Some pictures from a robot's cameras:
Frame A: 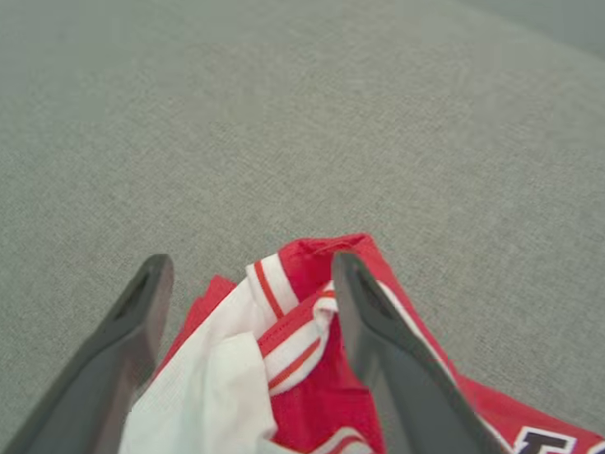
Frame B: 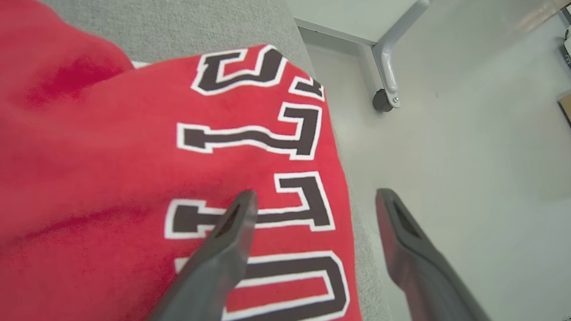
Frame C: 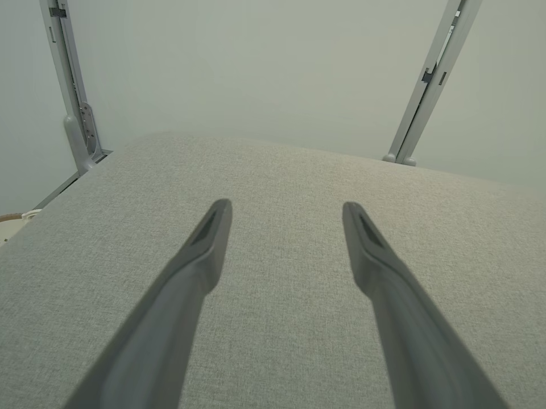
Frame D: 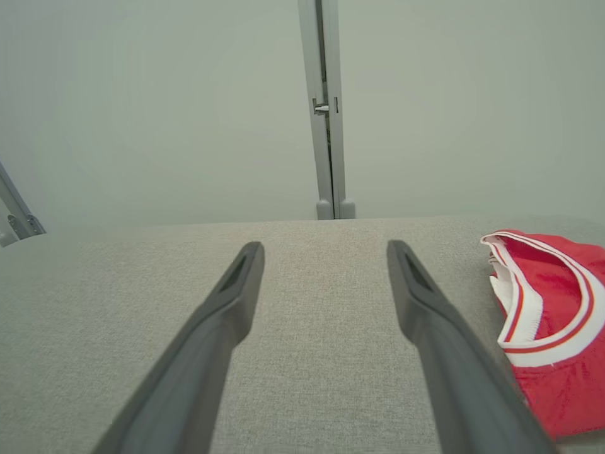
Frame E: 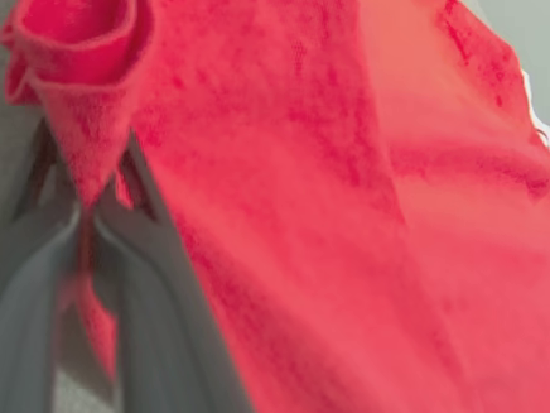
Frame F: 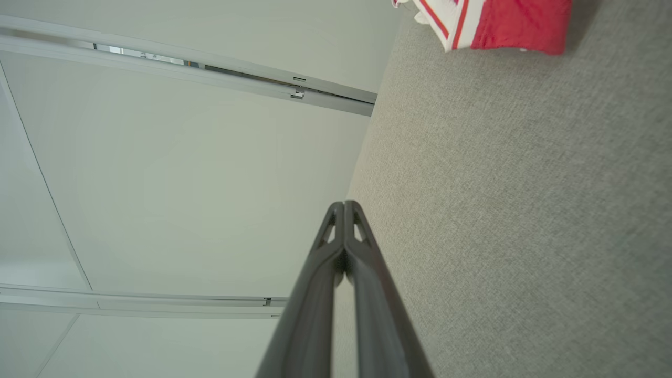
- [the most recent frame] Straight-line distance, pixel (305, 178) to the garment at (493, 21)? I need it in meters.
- 0.796 m
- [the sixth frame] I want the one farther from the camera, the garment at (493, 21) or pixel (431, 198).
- pixel (431, 198)
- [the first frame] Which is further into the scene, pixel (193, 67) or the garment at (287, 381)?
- pixel (193, 67)
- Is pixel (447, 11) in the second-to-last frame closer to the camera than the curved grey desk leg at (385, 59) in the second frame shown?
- yes
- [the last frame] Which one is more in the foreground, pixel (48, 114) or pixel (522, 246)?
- pixel (522, 246)
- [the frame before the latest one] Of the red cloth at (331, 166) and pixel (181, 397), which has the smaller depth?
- pixel (181, 397)
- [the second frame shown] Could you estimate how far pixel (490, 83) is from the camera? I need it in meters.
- 1.314 m
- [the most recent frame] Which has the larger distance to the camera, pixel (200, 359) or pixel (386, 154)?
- pixel (200, 359)
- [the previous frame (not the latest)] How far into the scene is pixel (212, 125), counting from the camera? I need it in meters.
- 0.135 m
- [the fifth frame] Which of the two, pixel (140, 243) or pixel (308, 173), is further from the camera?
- pixel (308, 173)
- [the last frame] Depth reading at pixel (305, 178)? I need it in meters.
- 0.917 m
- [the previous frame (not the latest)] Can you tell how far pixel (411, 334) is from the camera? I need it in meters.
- 0.195 m
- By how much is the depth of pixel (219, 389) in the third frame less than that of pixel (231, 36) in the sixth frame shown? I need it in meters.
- 0.455 m
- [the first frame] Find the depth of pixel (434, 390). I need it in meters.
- 0.071 m
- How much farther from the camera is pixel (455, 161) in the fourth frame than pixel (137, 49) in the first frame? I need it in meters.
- 0.417 m
